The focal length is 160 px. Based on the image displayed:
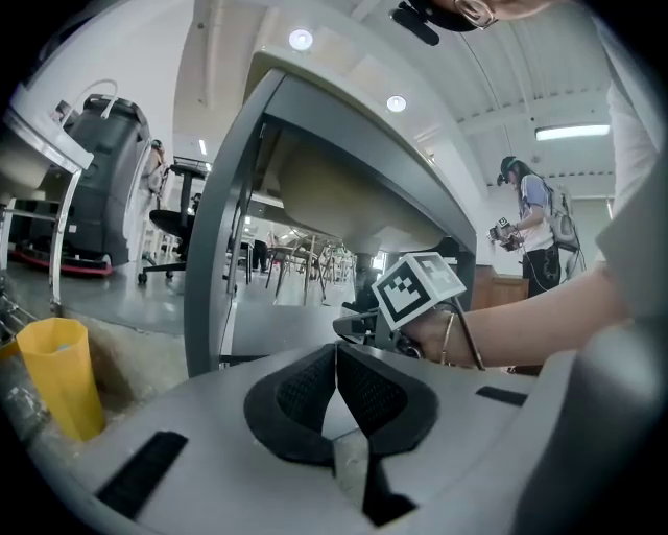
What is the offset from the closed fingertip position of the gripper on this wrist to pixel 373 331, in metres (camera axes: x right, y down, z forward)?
(0.048, 0.042, 0.108)

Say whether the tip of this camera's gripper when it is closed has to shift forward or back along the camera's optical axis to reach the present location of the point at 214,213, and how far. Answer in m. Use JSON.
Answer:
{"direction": "back", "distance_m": 0.026}

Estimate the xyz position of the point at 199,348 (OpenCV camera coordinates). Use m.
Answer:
(-0.095, 0.057, 0.083)

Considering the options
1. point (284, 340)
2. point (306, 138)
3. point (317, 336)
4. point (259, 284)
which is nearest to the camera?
point (306, 138)

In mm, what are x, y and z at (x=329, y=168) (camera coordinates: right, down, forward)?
(-8, -142, 207)

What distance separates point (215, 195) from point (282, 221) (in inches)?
15.35

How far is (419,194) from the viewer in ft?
0.701

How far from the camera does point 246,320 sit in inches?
11.46

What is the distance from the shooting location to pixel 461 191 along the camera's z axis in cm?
293.7

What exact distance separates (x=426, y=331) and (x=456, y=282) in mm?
69

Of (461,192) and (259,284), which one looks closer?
(259,284)

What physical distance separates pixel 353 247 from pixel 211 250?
0.342 meters

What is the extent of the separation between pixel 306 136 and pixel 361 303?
24.9cm

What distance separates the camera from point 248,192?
322 mm

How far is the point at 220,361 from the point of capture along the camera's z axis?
5.66 inches

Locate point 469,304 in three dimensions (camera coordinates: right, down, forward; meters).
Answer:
(0.452, 0.128, 0.430)

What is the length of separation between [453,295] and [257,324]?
1.065 feet

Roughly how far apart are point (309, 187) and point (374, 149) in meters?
0.129

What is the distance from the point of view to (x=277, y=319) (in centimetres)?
33.7

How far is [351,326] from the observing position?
0.746 feet

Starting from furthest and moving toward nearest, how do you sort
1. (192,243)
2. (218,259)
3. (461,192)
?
(461,192), (218,259), (192,243)

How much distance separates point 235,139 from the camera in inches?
3.30

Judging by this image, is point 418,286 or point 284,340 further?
point 284,340

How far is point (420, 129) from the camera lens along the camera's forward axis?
11.736 feet

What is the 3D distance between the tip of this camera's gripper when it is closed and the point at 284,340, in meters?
0.179

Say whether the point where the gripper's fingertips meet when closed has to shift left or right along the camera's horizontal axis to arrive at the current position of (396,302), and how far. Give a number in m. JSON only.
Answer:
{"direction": "right", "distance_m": 0.060}

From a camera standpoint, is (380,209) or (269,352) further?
(380,209)
